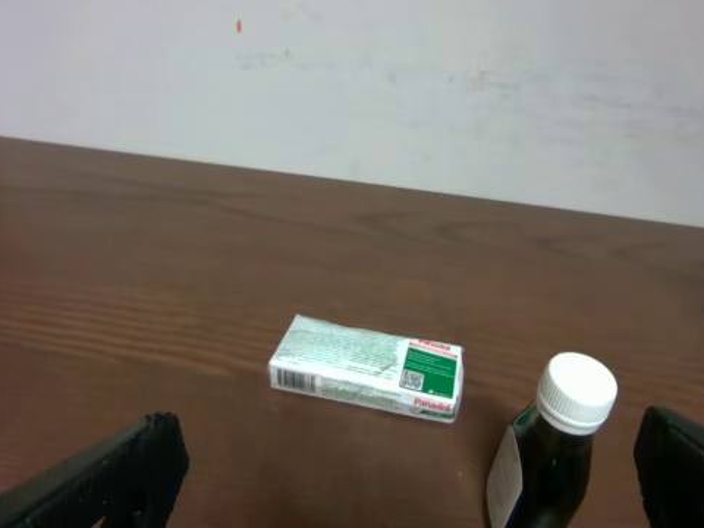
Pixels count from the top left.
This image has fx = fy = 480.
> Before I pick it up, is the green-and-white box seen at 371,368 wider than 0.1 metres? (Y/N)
N
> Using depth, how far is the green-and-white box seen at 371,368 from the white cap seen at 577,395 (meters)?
about 0.144 metres
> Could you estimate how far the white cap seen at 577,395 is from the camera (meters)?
about 0.192 metres
